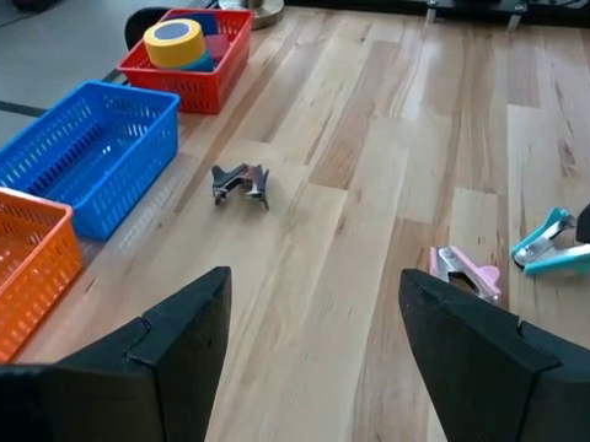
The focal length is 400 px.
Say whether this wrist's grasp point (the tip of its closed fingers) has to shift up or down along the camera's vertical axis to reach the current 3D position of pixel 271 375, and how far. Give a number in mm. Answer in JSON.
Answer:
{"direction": "down", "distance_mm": 79}

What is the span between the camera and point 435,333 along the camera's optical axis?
8.7cm

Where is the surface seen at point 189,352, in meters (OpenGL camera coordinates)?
(-0.019, -0.024, -0.071)

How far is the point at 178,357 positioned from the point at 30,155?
14.33 inches

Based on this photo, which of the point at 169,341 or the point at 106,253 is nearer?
the point at 169,341

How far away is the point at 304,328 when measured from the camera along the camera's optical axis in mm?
274

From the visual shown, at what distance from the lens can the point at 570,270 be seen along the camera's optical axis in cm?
29.7

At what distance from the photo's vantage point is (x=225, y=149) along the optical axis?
404mm

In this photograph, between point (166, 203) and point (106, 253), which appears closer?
point (106, 253)

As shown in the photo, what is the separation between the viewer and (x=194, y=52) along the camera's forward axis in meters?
0.413

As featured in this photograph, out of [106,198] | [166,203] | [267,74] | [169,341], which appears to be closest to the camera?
[169,341]

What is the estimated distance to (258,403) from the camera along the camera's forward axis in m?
0.243

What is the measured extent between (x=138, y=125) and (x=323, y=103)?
0.201m

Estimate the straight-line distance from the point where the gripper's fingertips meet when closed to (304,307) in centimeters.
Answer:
18.0

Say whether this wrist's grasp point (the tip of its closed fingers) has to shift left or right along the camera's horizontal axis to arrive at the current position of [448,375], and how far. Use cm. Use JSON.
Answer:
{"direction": "right", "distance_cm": 2.6}

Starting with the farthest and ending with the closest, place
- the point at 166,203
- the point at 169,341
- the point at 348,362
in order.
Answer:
the point at 166,203 > the point at 348,362 > the point at 169,341

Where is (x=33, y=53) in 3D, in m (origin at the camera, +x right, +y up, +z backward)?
(-1.656, 1.064, -2.455)

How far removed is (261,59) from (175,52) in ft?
0.472

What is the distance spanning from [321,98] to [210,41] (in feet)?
0.483

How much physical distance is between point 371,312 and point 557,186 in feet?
0.691

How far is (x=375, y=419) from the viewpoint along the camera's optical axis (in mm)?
235

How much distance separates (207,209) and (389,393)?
0.208 meters

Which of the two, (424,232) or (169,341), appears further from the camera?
(424,232)

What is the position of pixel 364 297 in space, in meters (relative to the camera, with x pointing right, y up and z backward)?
(0.050, -0.055, -0.288)

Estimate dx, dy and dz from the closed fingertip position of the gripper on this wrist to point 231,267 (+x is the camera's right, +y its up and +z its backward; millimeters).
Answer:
(-56, -16, -200)

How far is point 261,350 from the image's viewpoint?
0.265 metres

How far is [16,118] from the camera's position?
2.003 meters
